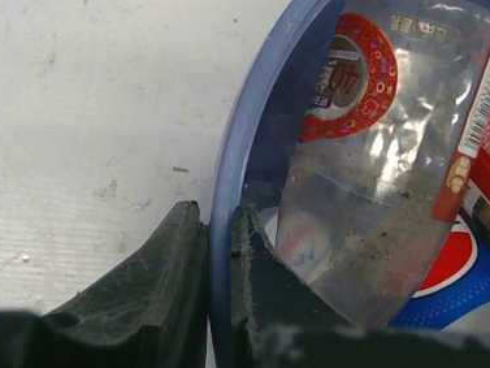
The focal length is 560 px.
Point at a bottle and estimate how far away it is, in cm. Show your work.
Location: (415, 68)
Edge pixels: (304, 126), (465, 181)
Size in the image = √((465 − 304)² + (181 − 126)²) = 170 px
Actual size ≈ 5.1 cm
Depth = focal length × actual size ÷ size in the image = 560 × 5.1 ÷ 170 = 16.8 cm
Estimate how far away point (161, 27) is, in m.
0.446
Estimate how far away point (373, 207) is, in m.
0.167
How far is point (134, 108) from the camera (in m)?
0.422
